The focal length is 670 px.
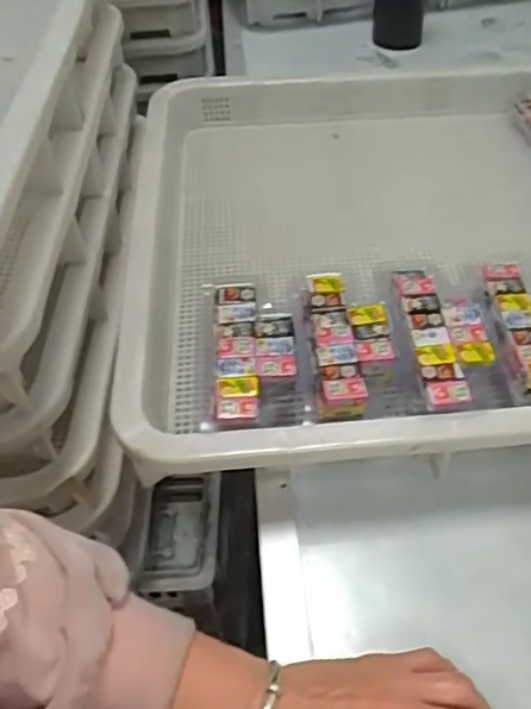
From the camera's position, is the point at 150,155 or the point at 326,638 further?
the point at 150,155

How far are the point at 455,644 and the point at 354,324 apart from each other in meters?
0.215

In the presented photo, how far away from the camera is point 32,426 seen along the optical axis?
0.416 meters

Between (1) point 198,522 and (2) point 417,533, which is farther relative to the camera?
(1) point 198,522

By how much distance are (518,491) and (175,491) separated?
1.292 feet

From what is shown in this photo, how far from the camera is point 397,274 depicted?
513mm

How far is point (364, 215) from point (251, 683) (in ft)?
1.867

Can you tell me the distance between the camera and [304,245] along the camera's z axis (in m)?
0.779

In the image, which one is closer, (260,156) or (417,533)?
(417,533)

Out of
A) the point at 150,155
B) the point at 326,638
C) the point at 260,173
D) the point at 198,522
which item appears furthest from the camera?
the point at 260,173

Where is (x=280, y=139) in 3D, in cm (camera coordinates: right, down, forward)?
(1.8, -24.6, 75.8)

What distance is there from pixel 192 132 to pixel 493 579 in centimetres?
55.5

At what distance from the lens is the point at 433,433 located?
16.14 inches

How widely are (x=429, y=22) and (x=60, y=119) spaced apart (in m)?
0.711

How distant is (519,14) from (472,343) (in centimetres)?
78.5

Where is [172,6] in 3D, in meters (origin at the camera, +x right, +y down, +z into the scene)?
(-0.119, -0.450, 0.864)

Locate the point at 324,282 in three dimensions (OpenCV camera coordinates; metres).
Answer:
(0.045, -0.054, 0.497)

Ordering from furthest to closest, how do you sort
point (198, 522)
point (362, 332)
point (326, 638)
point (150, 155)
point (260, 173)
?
point (260, 173), point (198, 522), point (150, 155), point (362, 332), point (326, 638)

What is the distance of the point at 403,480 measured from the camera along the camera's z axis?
46.5 centimetres

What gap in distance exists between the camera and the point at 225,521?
81.6cm

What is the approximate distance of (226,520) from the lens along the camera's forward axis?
2.687ft

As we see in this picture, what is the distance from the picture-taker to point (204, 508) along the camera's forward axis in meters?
0.715

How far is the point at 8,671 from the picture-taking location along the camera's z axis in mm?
314
